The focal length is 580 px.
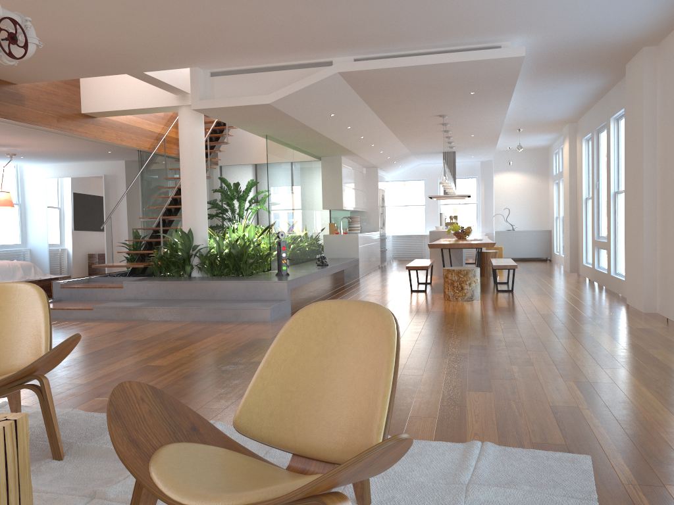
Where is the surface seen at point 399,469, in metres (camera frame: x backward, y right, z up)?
(-2.35, 0.25, -0.87)

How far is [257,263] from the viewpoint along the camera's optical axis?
7909 millimetres

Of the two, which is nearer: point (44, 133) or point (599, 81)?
point (599, 81)

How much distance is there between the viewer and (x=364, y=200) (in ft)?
42.9

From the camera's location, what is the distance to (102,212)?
447 inches

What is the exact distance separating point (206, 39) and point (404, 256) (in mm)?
11088

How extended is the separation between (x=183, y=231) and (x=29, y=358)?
15.0 ft

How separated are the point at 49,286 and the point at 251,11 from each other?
20.5ft

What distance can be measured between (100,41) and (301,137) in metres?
3.59

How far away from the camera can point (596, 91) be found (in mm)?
7885

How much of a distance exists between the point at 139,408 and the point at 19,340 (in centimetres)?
157

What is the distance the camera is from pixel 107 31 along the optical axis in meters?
5.03

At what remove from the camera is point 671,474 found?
7.36 feet

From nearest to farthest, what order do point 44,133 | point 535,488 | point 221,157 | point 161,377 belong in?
1. point 535,488
2. point 161,377
3. point 44,133
4. point 221,157

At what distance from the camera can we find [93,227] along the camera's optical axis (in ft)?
37.4

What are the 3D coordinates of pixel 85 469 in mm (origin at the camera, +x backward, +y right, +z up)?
(-2431, -1048, -903)

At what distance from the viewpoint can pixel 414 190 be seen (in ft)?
51.6

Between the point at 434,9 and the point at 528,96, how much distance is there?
12.8 feet

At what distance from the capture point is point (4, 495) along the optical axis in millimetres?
1432

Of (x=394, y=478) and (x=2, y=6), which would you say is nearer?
(x=394, y=478)

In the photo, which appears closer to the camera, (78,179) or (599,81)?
(599,81)

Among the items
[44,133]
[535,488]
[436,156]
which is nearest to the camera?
[535,488]

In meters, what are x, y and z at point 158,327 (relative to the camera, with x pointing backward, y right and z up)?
(-5.94, -1.81, -0.76)
